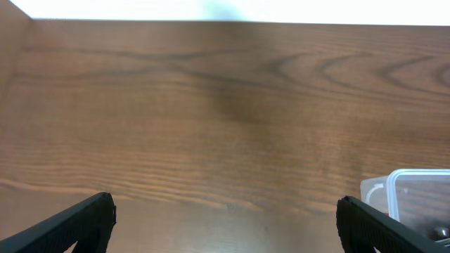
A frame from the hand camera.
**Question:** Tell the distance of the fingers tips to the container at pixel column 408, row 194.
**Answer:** About 39.1 cm

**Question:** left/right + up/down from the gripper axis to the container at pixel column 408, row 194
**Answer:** Right 28.4 cm and down 17.8 cm

